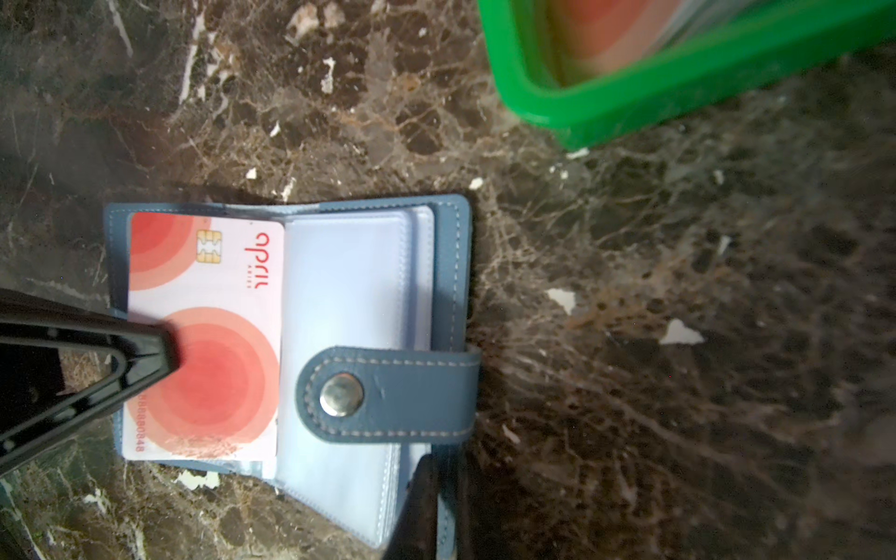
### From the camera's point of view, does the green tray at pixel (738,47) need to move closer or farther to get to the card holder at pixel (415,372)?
Farther.

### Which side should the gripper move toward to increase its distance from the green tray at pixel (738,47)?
Left.

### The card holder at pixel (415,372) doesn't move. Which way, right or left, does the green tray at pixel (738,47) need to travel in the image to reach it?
Left.

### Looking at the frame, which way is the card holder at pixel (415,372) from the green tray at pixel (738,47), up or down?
Down.

